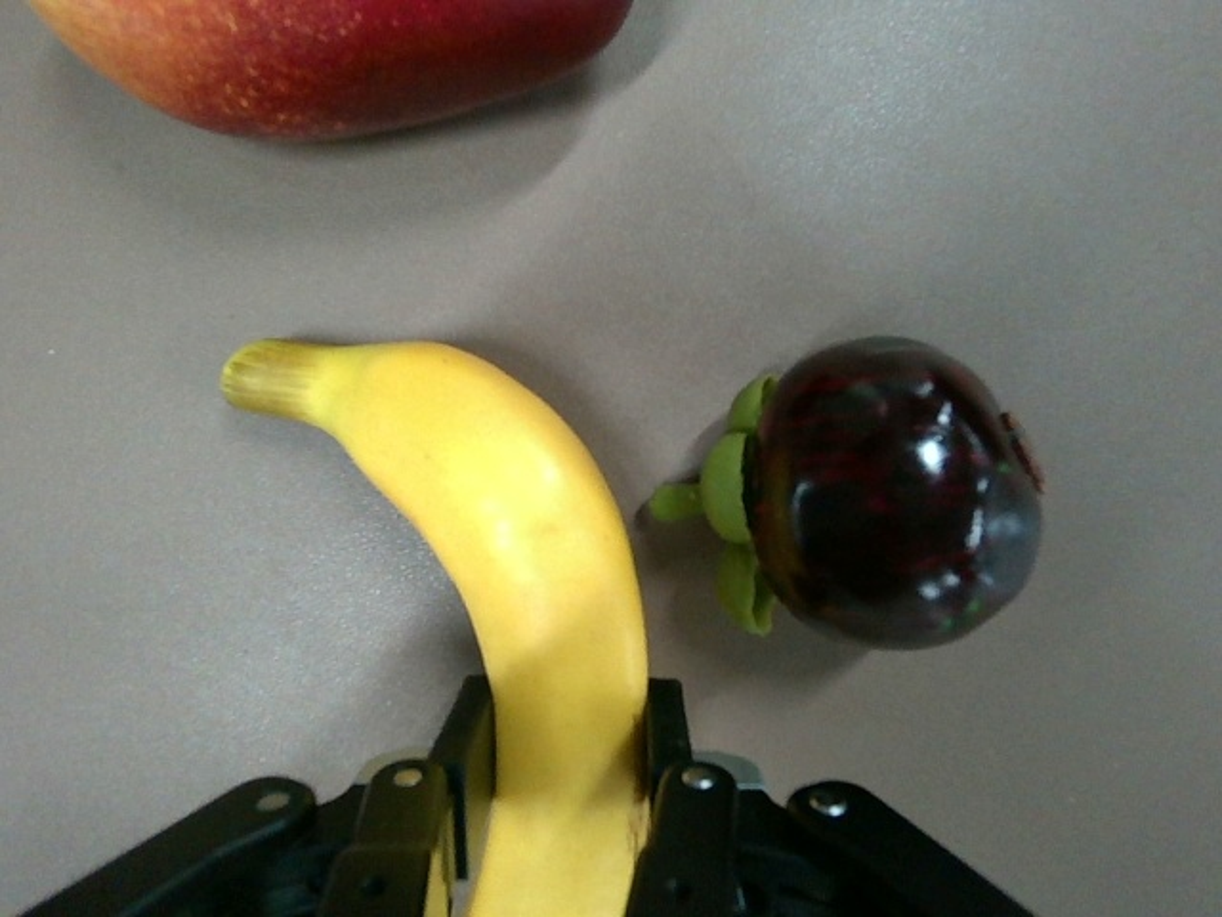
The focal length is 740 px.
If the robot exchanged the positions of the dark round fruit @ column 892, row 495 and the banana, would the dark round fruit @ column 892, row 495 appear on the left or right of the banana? left
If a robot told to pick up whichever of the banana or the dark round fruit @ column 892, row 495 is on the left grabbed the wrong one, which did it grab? the dark round fruit
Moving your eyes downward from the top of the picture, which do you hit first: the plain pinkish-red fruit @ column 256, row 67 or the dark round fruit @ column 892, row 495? the plain pinkish-red fruit
